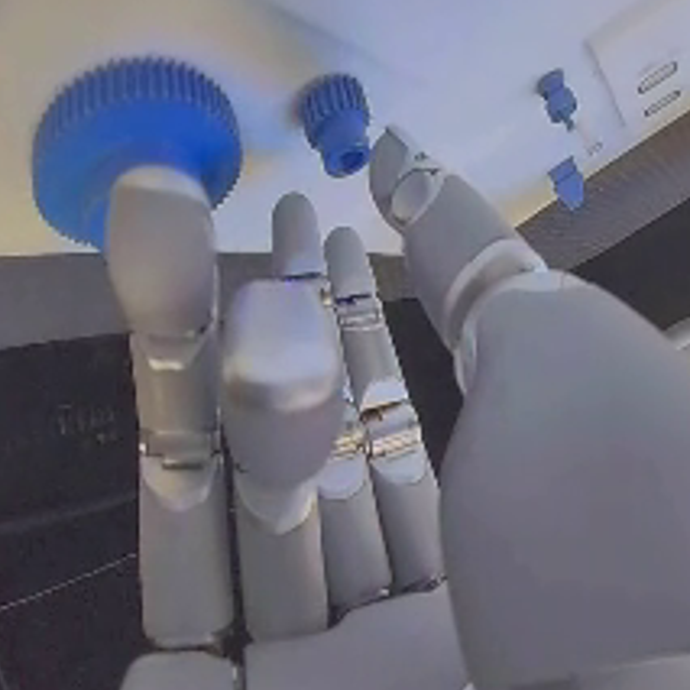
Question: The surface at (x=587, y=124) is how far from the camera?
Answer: 211 mm

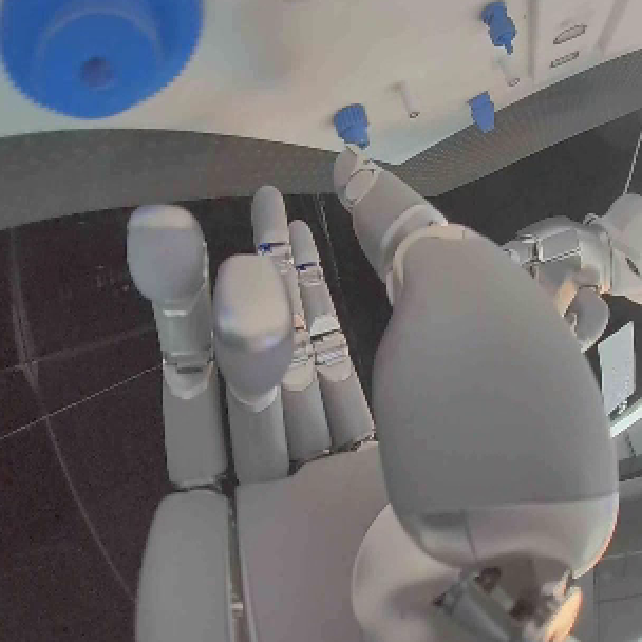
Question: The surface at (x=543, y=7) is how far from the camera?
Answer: 78 mm

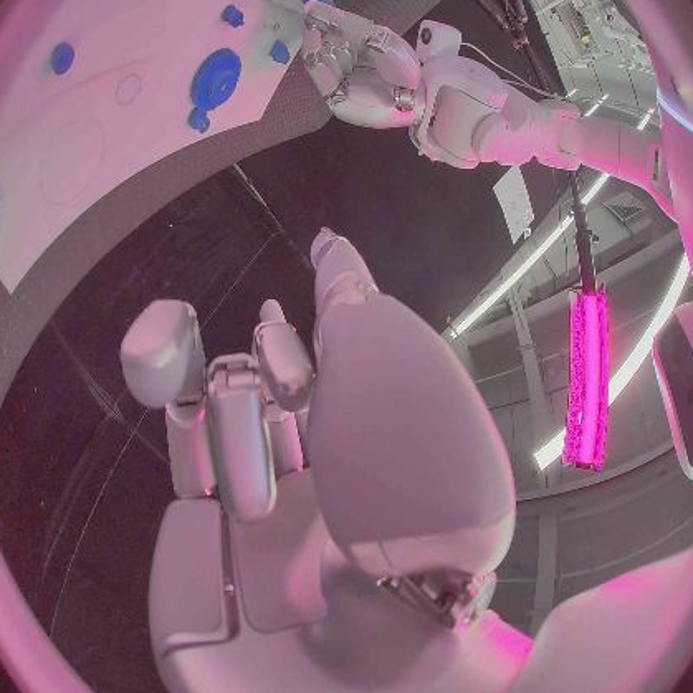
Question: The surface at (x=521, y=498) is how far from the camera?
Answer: 1210 mm

